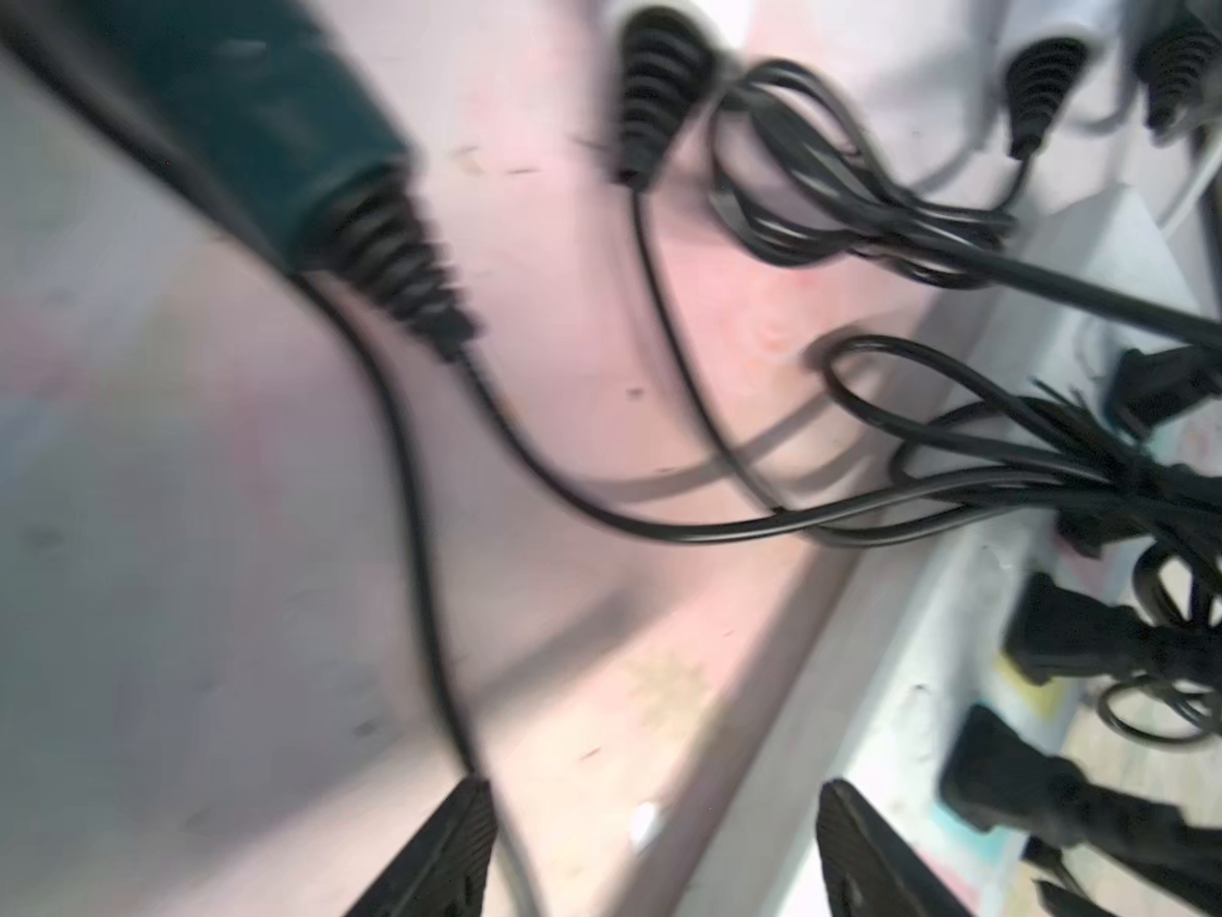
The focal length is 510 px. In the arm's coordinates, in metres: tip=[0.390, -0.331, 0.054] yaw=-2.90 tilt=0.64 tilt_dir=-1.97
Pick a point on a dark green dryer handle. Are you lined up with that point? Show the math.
Dark green dryer handle: pixel (274, 118)
Going straight down, the gripper lands at: (600, 714)
Error right in the picture ~ -0.060 m
Error up in the picture ~ 0.102 m
Picture right, in the arm's axes = (cos(yaw), sin(yaw)) = (cos(-2.90), sin(-2.90)) = (-0.971, -0.239)
Picture up, in the arm's axes = (-sin(yaw), cos(yaw)) = (0.239, -0.971)
Move = error right * picture right + error up * picture up = -0.060 * (-0.971, -0.239) + 0.102 * (0.239, -0.971) = (0.083, -0.085) m
New position = tip + move = (0.390, -0.331) + (0.083, -0.085) = (0.473, -0.416) m
Distance to move = sqrt(0.083**2 + (-0.085)**2) = 0.119 m
Lined up (within 0.02 m)? 0.119 >= 0.02, so no
